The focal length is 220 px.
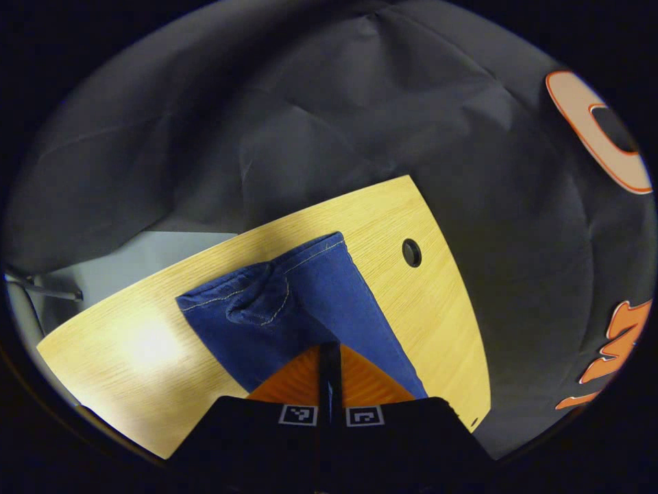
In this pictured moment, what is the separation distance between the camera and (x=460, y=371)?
42.1cm

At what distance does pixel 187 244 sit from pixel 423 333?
99.5 cm

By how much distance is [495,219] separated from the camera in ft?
1.100

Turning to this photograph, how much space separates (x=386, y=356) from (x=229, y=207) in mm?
779

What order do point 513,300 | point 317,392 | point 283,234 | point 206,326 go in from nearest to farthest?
point 317,392 → point 206,326 → point 283,234 → point 513,300

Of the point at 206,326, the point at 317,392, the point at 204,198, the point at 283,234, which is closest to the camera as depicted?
the point at 317,392

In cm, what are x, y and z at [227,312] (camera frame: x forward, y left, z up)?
(19.6, 10.3, -7.4)

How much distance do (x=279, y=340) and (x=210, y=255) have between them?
128 mm

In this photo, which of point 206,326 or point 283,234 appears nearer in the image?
point 206,326

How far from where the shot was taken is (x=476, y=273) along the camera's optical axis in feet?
1.396

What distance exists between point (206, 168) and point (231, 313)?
590mm

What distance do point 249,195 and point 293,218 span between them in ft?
1.709

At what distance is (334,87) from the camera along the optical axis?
1.219 ft

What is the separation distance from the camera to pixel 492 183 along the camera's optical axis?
311 mm

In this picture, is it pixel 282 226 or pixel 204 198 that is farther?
pixel 204 198

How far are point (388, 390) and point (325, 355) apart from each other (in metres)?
0.045

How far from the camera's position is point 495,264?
1.216 feet

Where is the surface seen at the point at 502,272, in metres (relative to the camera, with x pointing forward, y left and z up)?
(0.361, -0.372, -0.058)

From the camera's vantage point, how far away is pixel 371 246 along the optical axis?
0.358 m

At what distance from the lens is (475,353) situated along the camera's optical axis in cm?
47.7

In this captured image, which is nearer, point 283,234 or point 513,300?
point 283,234

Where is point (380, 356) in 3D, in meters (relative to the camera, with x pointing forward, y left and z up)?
(0.282, -0.077, -0.184)

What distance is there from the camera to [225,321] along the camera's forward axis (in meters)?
0.193
